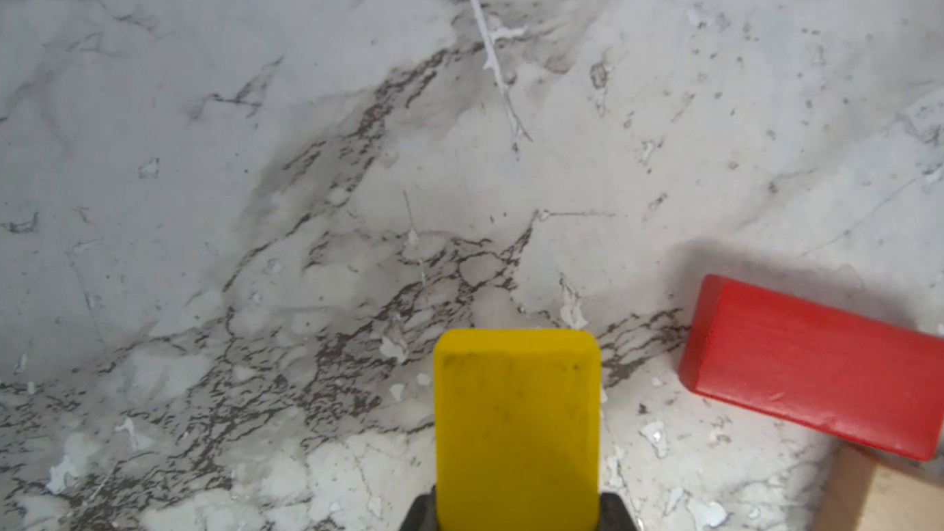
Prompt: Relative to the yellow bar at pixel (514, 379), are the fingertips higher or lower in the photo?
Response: lower

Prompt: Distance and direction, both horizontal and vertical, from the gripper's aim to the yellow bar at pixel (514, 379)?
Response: right 0.2 centimetres; up 3.3 centimetres

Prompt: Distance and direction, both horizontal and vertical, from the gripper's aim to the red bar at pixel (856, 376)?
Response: right 8.8 centimetres; up 1.0 centimetres

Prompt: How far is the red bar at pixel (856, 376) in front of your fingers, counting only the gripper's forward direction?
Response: 2.8 centimetres

